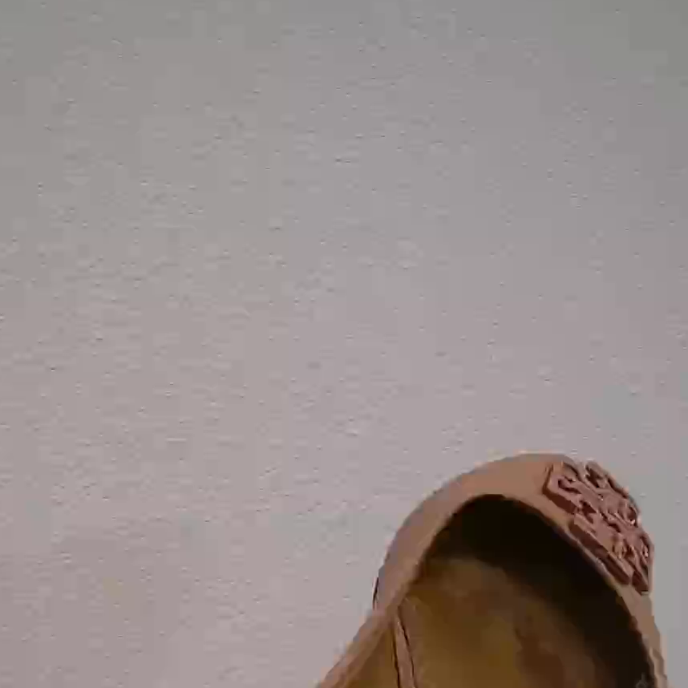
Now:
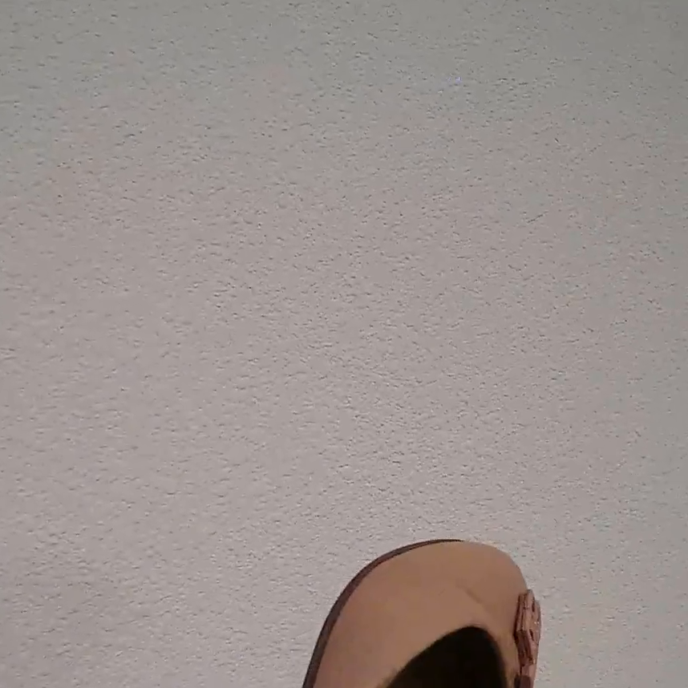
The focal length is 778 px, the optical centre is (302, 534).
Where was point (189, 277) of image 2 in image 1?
[545, 167]
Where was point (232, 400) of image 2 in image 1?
[590, 282]
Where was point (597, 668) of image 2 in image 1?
out of view
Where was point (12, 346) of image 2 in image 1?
[408, 256]
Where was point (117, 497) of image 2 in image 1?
[506, 390]
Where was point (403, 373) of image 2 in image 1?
out of view
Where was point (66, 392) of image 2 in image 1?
[457, 294]
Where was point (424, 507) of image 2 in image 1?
out of view
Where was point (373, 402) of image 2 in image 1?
out of view
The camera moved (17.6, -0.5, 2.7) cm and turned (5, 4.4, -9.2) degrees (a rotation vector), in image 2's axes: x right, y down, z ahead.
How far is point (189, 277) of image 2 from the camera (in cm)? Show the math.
Same point in image 1: (545, 167)
Lens distortion: too large to triangulate
Depth ≈ 38.4 cm
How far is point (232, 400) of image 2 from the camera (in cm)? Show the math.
Same point in image 1: (590, 282)
Lens distortion: small
Without the rotation = (590, 282) rotated by (-5, -4.4, 9.2) degrees = (548, 402)
Parallax in x = 548 − 232 = 316 px
Pixels from centre = 548 − 302 = 246 px
Depth = (focal length × move right − pixels from centre × move ahead) ÷ parallax = (778 × 17.6 − 246 × 2.7) ÷ 316 = (13692.8 − 664.2) ÷ 316 = 13028.6 ÷ 316 = 41.2 cm
